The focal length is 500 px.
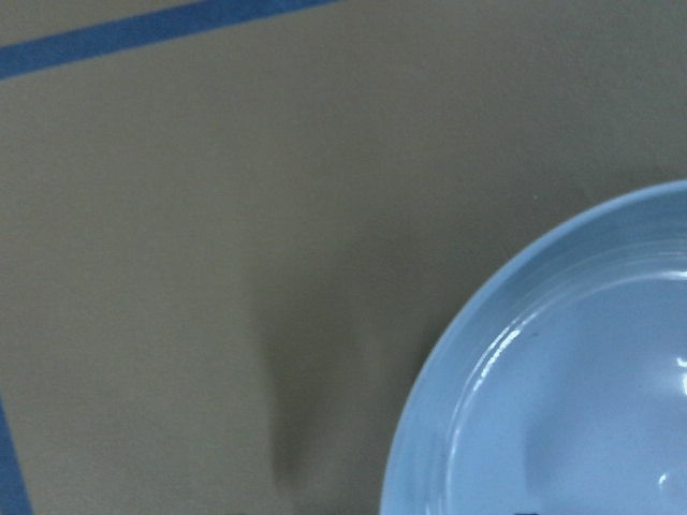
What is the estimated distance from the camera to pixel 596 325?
0.165 m

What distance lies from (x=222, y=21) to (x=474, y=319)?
12.4 cm

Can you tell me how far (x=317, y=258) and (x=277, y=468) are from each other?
71 millimetres

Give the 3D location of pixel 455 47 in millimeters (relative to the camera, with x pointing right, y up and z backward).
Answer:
(36, 69, -161)

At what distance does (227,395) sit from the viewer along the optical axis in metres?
0.162

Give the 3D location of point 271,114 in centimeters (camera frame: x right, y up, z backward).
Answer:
(-2.3, 4.6, -15.8)

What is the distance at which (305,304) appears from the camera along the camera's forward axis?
161mm

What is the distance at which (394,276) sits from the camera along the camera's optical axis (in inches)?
6.42

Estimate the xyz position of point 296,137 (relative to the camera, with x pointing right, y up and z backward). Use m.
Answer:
(-0.015, 0.039, -0.159)

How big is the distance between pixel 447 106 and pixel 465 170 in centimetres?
2.1

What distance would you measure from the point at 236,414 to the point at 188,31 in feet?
0.406

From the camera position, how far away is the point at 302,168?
6.26 inches

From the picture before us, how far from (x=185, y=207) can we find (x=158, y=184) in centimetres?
1.1

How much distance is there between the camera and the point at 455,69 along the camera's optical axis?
16.1cm

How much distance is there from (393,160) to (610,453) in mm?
120

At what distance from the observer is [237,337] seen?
16.1 centimetres

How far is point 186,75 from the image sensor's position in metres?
0.157

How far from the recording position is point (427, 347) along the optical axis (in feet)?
0.550
